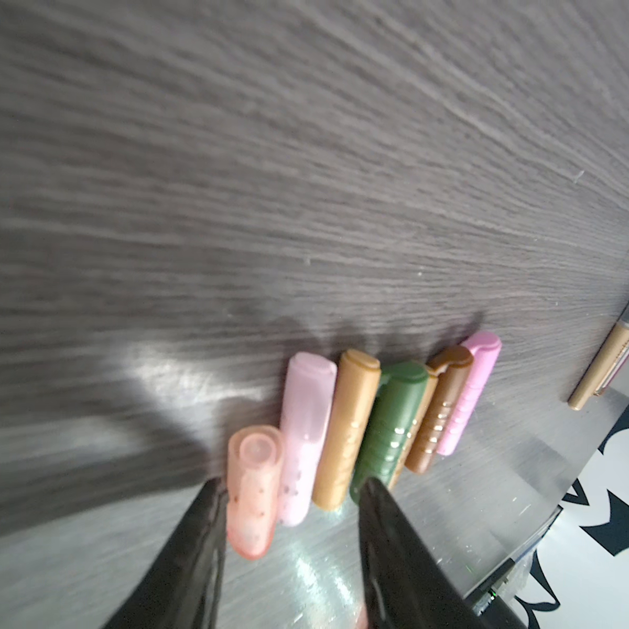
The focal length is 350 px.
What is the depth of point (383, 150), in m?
0.084
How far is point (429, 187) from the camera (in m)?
0.098
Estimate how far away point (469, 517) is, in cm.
30.8
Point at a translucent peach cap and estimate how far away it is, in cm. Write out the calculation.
Position in the image: (252, 491)
Endpoints: (249, 559), (257, 425)
Apparent size = √((257 − 249)² + (559 − 425)²) = 134 px
True size ≈ 3.9 cm
Depth = focal length × true size ÷ apparent size = 350 × 3.9 ÷ 134 = 10.2 cm
